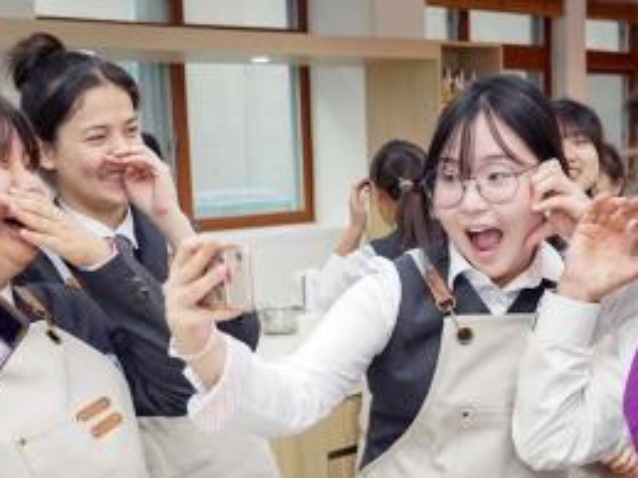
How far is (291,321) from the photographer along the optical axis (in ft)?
13.1

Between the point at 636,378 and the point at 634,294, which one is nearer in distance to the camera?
the point at 636,378

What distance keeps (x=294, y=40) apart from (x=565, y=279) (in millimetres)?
4422

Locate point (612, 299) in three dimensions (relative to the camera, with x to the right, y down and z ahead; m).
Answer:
(0.49, 0.10, 1.71)

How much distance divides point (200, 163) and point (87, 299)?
5481 mm

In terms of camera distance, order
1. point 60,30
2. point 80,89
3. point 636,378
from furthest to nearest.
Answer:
point 60,30
point 80,89
point 636,378

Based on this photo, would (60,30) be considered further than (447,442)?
Yes

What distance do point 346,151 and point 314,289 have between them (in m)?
3.55

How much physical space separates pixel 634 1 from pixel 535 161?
27.7 ft

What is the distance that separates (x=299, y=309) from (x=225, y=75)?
3.37 metres

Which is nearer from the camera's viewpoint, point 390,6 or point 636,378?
point 636,378

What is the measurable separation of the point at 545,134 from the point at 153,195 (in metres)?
0.74

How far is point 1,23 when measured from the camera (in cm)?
484

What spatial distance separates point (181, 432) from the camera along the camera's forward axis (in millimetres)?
2030

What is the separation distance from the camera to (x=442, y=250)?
177 centimetres

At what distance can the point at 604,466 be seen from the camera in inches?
94.9

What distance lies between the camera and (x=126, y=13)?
6746 millimetres

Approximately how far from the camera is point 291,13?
7530 mm

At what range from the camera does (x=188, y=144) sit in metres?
6.92

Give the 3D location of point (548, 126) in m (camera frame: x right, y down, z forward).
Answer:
(0.38, -0.18, 1.70)

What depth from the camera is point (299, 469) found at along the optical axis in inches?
138

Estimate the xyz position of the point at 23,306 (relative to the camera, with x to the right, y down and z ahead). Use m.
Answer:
(-0.43, 0.10, 1.57)

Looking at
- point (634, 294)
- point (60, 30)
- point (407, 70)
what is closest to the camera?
point (634, 294)
